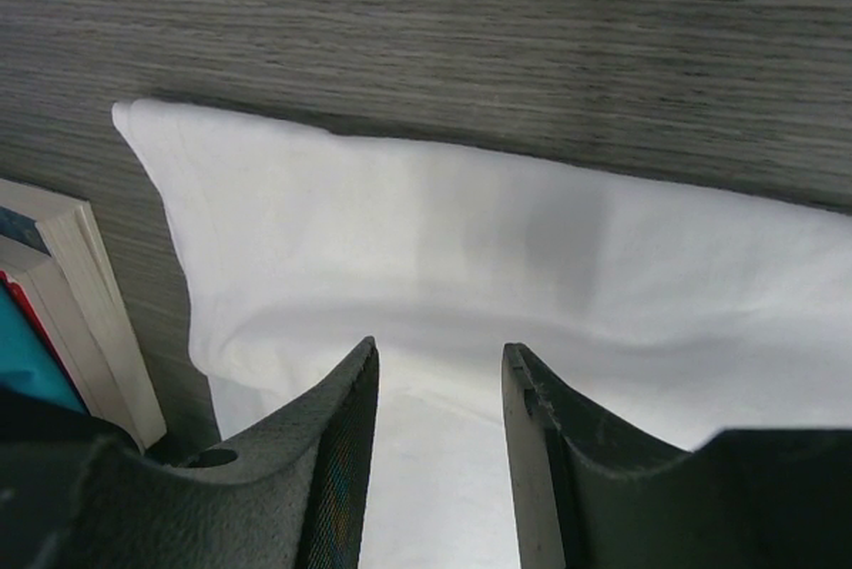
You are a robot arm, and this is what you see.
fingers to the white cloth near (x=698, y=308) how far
7.0 cm

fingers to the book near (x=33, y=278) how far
18.9 cm

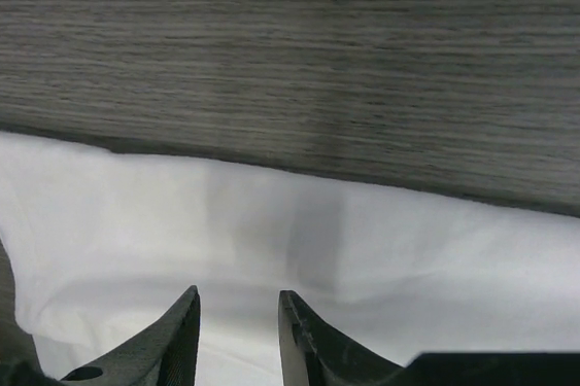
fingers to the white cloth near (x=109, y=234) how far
7.8 cm

